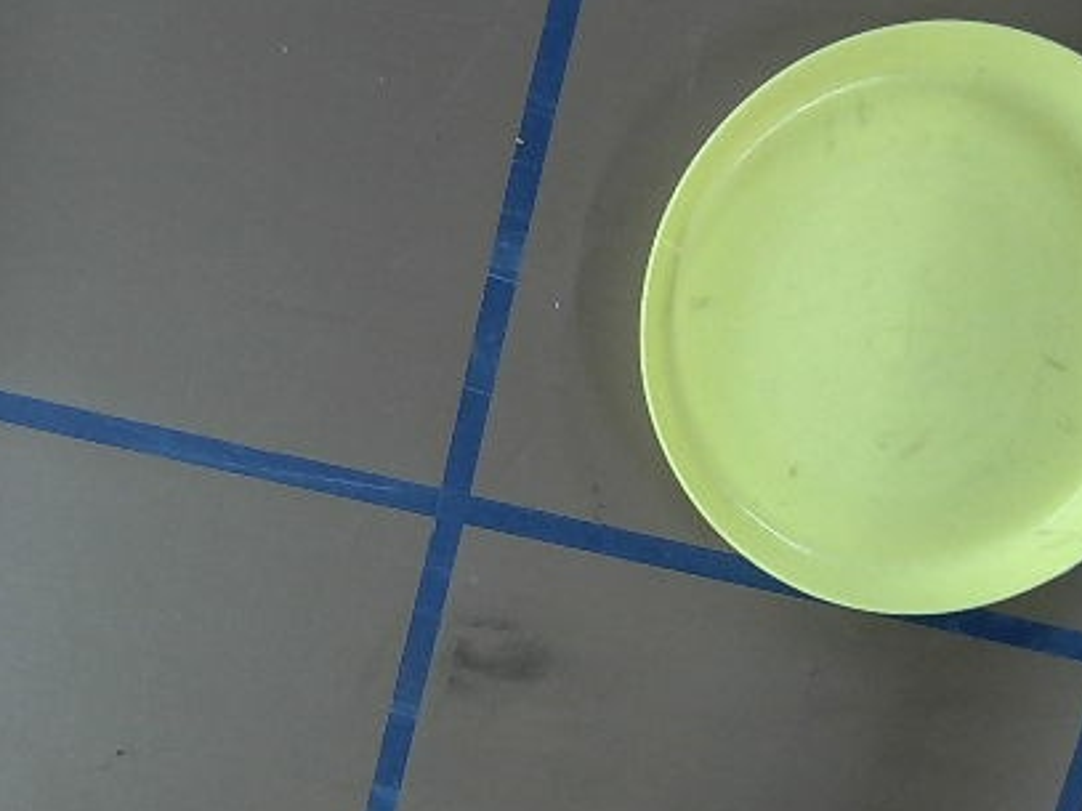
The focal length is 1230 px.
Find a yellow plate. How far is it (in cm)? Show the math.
Position in the image: (929, 315)
Edge pixels: (786, 584), (1072, 52)
Span in the image = √((1072 - 786)² + (584 - 52)²) = 604 px
Physical span ≈ 18.5 cm
Distance = focal length · physical span / span in the image = 1230 · 18.5 / 604 = 37.7 cm
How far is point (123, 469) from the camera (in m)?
0.411
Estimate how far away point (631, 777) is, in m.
0.432
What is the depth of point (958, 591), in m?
0.410
